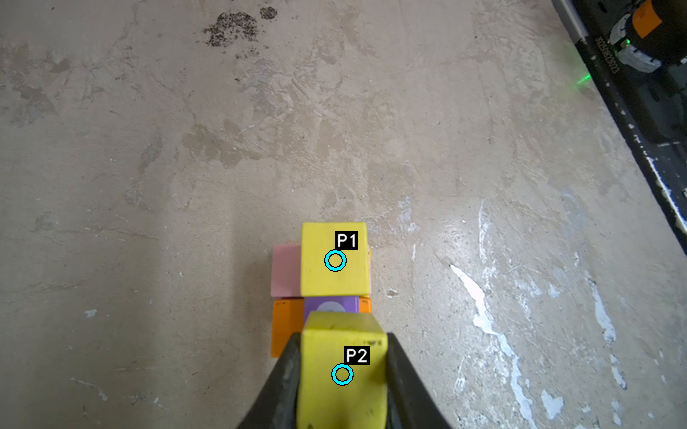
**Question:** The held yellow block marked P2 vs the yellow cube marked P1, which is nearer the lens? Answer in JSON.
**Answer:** {"estimate": "held yellow block"}

